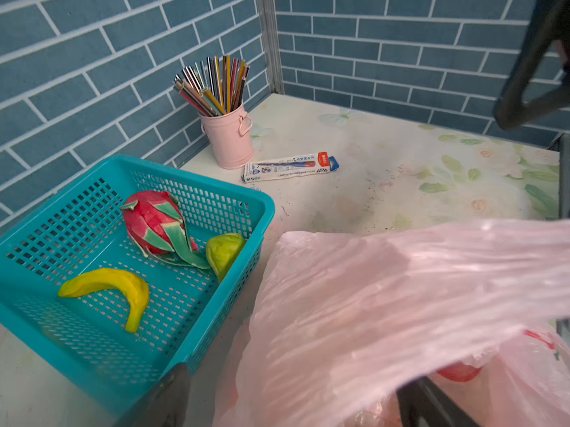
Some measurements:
In three-dimensional space, how far apart are point 286,227 and point 86,306 (cm)? Just the number.
Answer:
34.0
Depth estimate for point 86,306, please. (Unit: cm) Just the number.
Answer:
37.7
Depth of point 457,187 from the viewer (cm)? Just the number.
Answer:
44.5
what depth is point 284,188 at
(Unit: cm) Just the number.
Answer:
50.0
How far does point 98,143 lie from the point of view of this shot (cm)? Just the number.
Answer:
47.0
What's the length of the vector from point 56,311 to point 445,408 (cm)? Just the number.
Answer:
46.1
Depth reading at point 286,227 (cm)? Just the number.
Answer:
43.2
Am I right that point 56,311 is closer to the camera than point 445,408, or not? Reply YES or NO.
Answer:
NO
